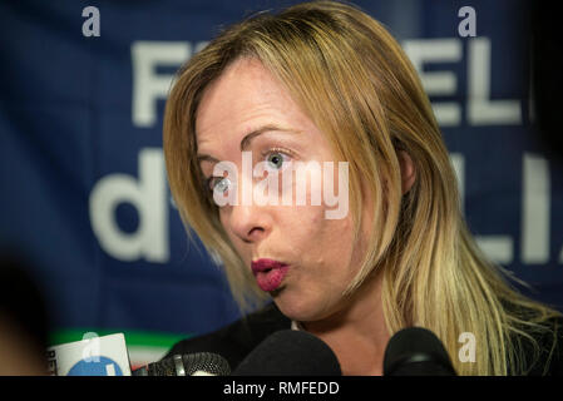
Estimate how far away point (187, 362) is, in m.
1.044
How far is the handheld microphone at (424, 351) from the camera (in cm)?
92.0
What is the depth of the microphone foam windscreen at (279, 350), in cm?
95.6
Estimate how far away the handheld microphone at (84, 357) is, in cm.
101.3
